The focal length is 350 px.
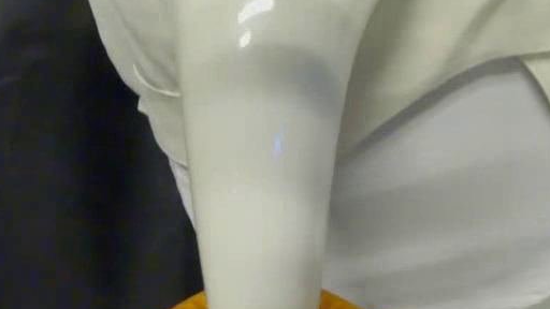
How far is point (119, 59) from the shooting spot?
222mm

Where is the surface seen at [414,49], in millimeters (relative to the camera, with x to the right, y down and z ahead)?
(61, -53, 140)

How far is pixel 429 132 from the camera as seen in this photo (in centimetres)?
17.2

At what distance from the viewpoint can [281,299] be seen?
9.3 cm

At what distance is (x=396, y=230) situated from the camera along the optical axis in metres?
0.221

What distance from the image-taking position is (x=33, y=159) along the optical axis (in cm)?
29.7

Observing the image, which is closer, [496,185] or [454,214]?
[496,185]

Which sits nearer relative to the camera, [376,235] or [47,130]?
[376,235]

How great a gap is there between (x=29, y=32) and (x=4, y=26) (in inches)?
1.10

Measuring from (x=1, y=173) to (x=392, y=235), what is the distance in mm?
356

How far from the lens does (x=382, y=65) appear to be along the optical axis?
14.8 cm

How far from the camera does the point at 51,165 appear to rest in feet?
1.014

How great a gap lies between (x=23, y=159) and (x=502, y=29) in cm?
39.7

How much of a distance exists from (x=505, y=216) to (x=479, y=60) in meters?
0.124

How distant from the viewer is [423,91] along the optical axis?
0.151 metres

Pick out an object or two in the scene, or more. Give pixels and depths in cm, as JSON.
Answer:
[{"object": "glossy cream-white plastic garment steamer", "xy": [262, 163], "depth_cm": 8.9}]

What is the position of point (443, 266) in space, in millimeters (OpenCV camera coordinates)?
(120, 92, 220)

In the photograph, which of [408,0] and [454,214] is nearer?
[408,0]
